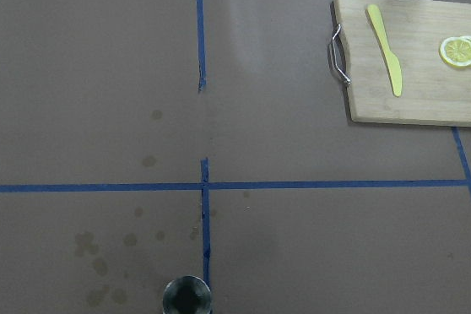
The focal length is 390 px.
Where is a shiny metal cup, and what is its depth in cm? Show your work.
Location: (180, 311)
Edge pixels: (163, 302), (211, 302)
Apparent size = 211 - 163 = 48 px
Real size ≈ 4.8 cm
Depth = focal length · real size / apparent size = 390 · 4.8 / 48 = 39.0 cm
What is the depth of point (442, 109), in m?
0.612
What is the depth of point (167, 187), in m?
0.532
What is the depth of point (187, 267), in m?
0.497
